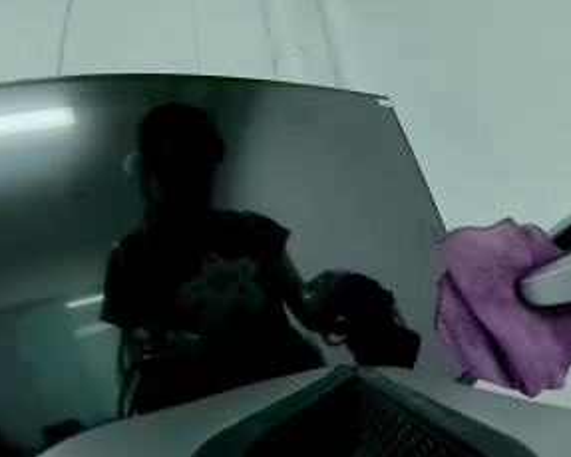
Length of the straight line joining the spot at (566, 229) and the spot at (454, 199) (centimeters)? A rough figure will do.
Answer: 68cm
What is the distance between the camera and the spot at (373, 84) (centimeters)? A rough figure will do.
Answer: 85cm
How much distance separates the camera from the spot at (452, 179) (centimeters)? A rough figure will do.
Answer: 79cm
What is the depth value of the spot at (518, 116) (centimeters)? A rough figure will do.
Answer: 61cm
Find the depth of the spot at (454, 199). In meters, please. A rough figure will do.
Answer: 0.79m
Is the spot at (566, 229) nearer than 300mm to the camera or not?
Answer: yes
